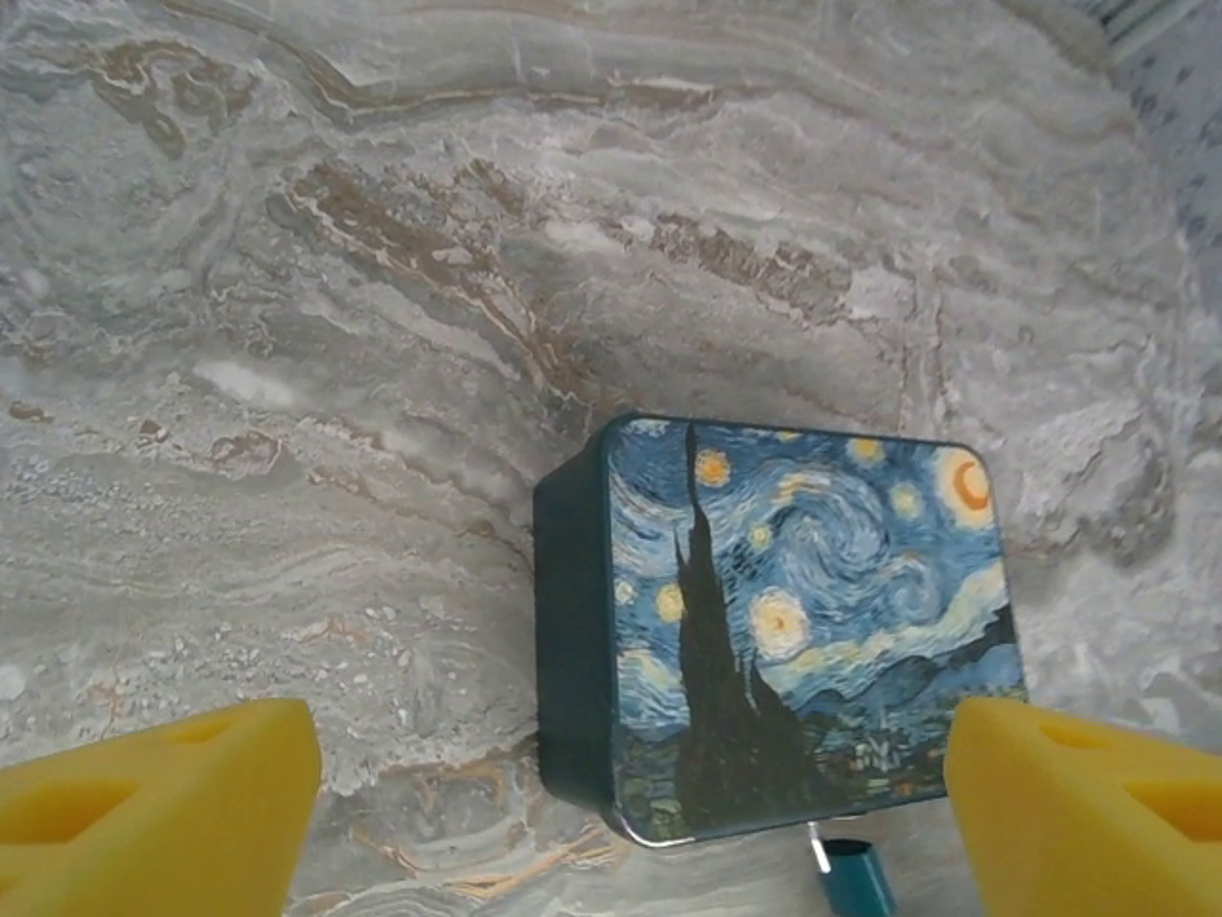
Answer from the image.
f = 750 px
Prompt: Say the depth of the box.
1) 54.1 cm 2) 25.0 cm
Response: 2)

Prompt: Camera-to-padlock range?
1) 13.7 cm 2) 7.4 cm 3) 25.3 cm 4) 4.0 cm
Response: 3)

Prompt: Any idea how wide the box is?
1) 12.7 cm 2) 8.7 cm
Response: 1)

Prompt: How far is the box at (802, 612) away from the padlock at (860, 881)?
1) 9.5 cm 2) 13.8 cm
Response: 1)

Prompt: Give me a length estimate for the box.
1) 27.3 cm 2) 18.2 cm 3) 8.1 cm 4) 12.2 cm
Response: 2)

